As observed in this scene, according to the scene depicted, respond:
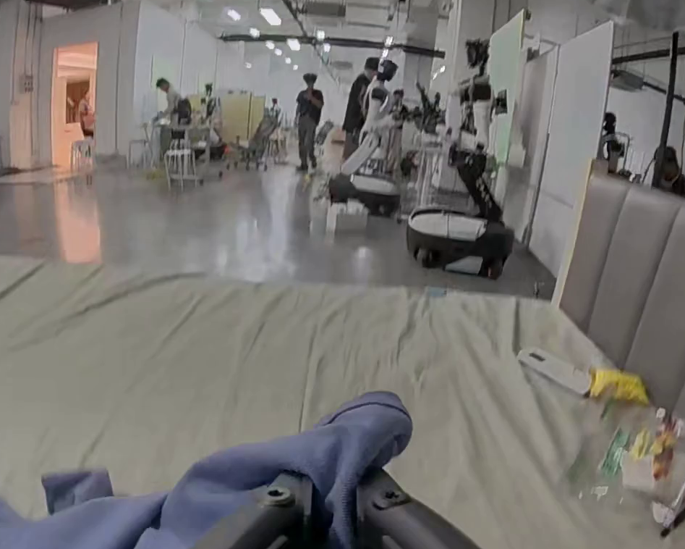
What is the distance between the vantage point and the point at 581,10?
5135 millimetres

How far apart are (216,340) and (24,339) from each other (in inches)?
14.56

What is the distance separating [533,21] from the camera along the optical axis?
5.272 meters

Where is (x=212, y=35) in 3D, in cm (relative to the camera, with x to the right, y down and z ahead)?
(-236.8, -442.1, 654.0)

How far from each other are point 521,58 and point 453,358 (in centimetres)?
353.1

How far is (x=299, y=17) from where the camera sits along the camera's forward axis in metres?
6.516

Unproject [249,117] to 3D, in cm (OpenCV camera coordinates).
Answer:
(-154.4, -262.7, 644.8)

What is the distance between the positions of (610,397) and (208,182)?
17.456ft

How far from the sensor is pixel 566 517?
0.375m

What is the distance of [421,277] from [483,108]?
1120mm

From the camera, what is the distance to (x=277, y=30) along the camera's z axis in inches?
260.54

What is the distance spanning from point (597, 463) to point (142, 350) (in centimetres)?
72.0

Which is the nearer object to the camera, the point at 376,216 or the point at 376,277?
the point at 376,277

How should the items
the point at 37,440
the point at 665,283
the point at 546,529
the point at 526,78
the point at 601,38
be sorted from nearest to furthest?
the point at 546,529
the point at 37,440
the point at 665,283
the point at 601,38
the point at 526,78

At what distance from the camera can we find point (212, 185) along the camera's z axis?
5117mm

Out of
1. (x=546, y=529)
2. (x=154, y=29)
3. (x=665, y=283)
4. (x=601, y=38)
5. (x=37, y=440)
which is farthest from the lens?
(x=154, y=29)

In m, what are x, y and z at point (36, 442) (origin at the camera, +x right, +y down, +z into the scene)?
(-0.387, 0.206, 0.394)

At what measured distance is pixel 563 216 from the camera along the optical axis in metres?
2.573

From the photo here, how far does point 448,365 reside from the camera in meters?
0.680

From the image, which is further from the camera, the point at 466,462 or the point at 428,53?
the point at 428,53

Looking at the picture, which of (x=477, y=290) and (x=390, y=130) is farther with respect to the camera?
(x=390, y=130)

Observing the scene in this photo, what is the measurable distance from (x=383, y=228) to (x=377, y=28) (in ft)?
16.430

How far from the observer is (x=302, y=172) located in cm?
618.7
